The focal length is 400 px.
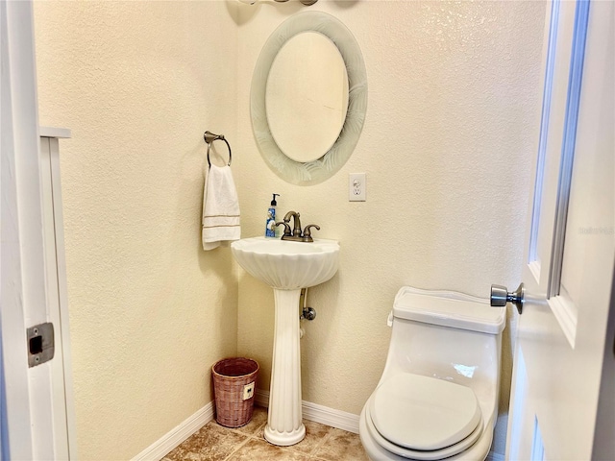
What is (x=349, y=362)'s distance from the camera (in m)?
1.95

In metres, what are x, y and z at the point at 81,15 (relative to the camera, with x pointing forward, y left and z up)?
(1.28, 0.71, 0.68)

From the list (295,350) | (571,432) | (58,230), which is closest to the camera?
(571,432)

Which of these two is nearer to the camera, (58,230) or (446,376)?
(58,230)

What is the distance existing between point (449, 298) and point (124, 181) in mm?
1371

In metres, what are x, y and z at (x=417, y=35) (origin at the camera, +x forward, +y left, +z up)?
(1.68, -0.46, 0.82)

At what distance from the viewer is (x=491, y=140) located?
63.1 inches

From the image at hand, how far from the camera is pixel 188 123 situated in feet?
5.72

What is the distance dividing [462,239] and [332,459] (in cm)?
109

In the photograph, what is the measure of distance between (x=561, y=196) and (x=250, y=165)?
171 centimetres

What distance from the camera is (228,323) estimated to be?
212 cm

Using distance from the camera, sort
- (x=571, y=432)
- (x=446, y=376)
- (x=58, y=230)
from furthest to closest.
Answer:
(x=446, y=376) → (x=58, y=230) → (x=571, y=432)

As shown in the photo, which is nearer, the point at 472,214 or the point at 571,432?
the point at 571,432

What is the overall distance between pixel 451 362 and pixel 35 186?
58.5 inches

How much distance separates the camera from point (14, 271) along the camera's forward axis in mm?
521

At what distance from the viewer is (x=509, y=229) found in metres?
1.60

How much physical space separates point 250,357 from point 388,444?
3.71 feet

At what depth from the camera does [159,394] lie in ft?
5.57

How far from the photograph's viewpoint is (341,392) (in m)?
1.98

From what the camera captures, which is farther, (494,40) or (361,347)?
(361,347)

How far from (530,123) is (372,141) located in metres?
0.62

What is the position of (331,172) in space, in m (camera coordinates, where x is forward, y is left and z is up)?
(1.90, -0.11, 0.27)

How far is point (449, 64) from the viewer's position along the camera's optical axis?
1.64 m
